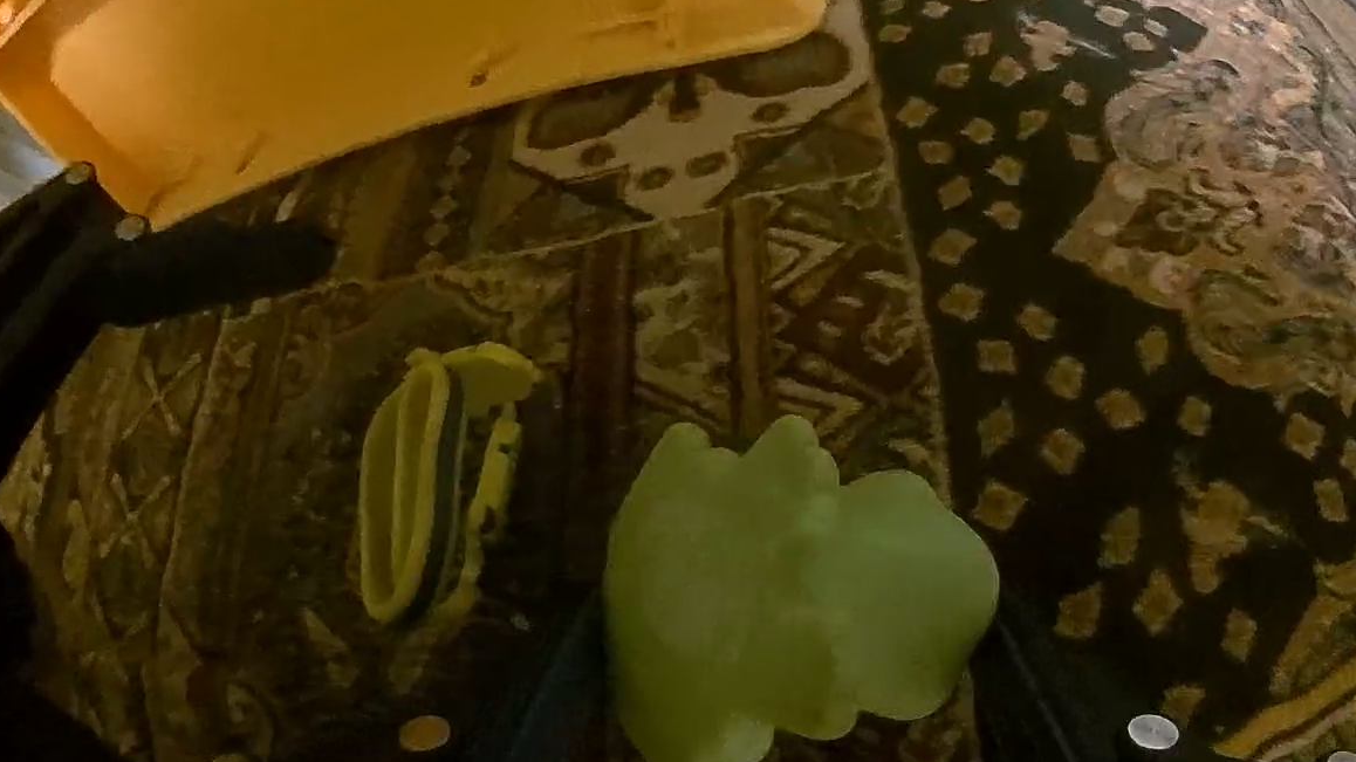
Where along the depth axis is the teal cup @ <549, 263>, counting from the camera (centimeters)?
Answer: I'd need a view that shows the teal cup, and this one doesn't.
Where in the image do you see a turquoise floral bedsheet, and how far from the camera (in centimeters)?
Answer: I can't find the turquoise floral bedsheet in this picture.
Where in the image can you see a patterned cloth?
Answer: <1186, 322>
